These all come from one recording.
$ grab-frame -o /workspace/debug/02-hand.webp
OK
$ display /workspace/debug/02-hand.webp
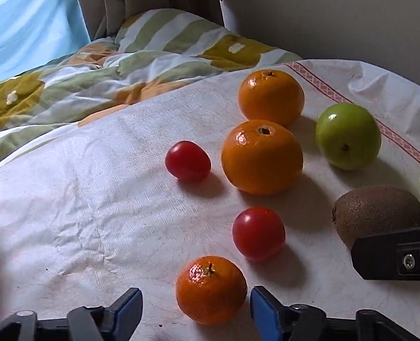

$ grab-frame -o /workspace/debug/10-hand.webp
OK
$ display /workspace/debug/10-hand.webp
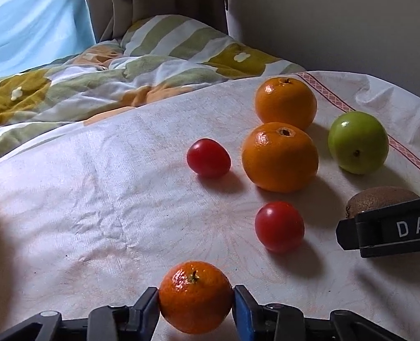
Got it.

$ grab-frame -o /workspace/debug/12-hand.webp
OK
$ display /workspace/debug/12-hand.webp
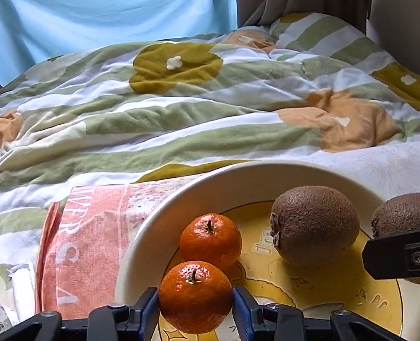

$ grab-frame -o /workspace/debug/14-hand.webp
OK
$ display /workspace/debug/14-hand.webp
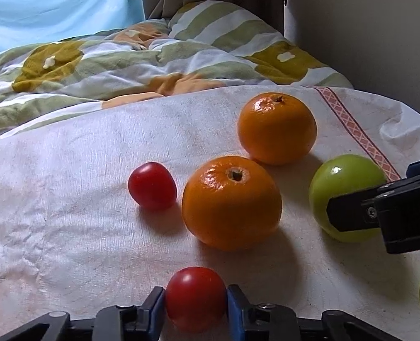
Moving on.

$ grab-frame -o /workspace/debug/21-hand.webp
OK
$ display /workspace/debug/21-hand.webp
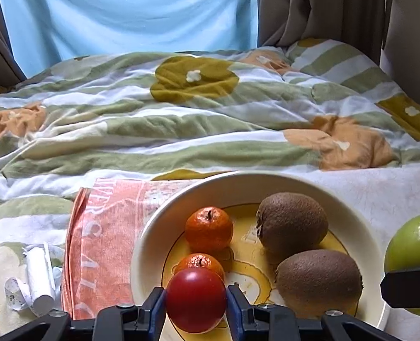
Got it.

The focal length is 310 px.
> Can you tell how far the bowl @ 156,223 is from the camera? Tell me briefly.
The bowl @ 156,223 sits 9.7 in from the camera.
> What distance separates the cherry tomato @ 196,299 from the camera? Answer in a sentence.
The distance from the camera to the cherry tomato @ 196,299 is 5.0 in.
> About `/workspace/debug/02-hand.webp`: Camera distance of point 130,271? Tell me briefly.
Point 130,271 is at a depth of 7.3 in.
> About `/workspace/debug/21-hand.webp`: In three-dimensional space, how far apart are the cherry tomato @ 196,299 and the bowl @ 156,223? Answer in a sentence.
A string stretched from the cherry tomato @ 196,299 to the bowl @ 156,223 would measure 5.0 in.
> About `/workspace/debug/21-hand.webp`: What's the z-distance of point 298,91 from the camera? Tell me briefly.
The range from the camera to point 298,91 is 32.5 in.
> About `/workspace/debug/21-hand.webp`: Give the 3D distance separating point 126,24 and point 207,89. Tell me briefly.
The estimated distance from point 207,89 to point 126,24 is 28.6 in.
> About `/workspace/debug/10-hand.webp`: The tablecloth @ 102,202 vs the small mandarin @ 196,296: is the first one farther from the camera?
Yes
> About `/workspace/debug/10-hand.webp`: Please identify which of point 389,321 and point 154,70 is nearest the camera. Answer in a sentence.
Between point 389,321 and point 154,70, the one closer to the camera is point 389,321.
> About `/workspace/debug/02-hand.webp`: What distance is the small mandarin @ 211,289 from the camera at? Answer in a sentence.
The distance from the camera to the small mandarin @ 211,289 is 5.1 in.
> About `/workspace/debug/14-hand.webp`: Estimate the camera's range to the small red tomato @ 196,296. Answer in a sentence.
The z-distance from the camera to the small red tomato @ 196,296 is 5.0 in.
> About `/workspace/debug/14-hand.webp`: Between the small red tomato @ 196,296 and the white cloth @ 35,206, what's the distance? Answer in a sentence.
Taking depth into account, the small red tomato @ 196,296 and the white cloth @ 35,206 are 6.2 in apart.
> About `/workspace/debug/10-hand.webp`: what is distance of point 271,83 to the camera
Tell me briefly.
The distance from the camera to point 271,83 is 11.3 in.
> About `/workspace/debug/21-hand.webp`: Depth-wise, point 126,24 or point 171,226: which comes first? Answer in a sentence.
Between point 171,226 and point 126,24, the nearer to the camera turns out to be point 171,226.
